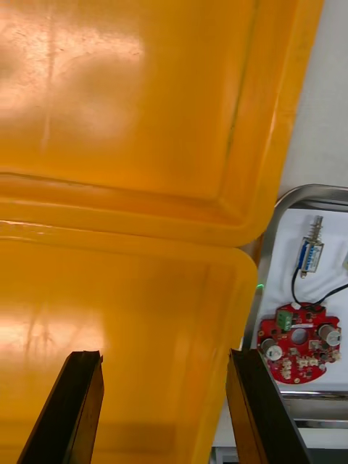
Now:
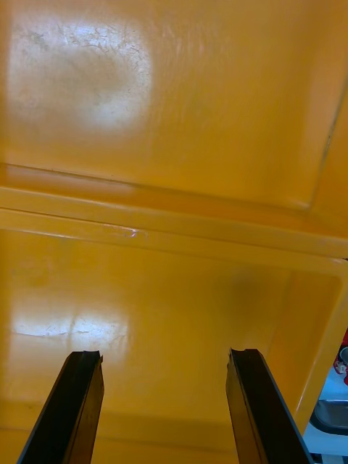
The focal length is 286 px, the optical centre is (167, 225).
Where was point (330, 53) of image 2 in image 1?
[225, 41]
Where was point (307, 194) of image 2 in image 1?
[215, 185]
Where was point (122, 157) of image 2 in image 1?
[19, 149]
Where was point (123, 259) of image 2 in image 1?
[29, 256]
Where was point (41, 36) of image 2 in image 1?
out of view
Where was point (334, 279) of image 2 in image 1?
[232, 269]
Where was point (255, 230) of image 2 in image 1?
[140, 220]
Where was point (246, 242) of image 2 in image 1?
[132, 233]
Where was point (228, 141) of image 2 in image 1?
[128, 130]
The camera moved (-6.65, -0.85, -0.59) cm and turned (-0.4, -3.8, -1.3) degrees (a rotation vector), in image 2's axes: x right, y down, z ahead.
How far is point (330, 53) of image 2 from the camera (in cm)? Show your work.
Same point in image 1: (225, 41)
Lens distortion: too large to triangulate
Depth: about 22.5 cm
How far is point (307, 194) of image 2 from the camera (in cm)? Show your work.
Same point in image 1: (215, 185)
Lens distortion: small
Corrected for the turn = (215, 185) rotated by (0.4, 3.8, 1.3) degrees = (236, 184)
Disparity in x = 236 - 307 = -71 px
Pixels from centre = 236 - 167 = 69 px
Depth = (focal length * move right - pixels from centre * move ahead) / disparity = (286 * (-6.65) - 69 * (-0.59)) / (-71) = (-1901.9 - (-40.71)) / (-71) = -1861.19 / (-71) = 26.2 cm
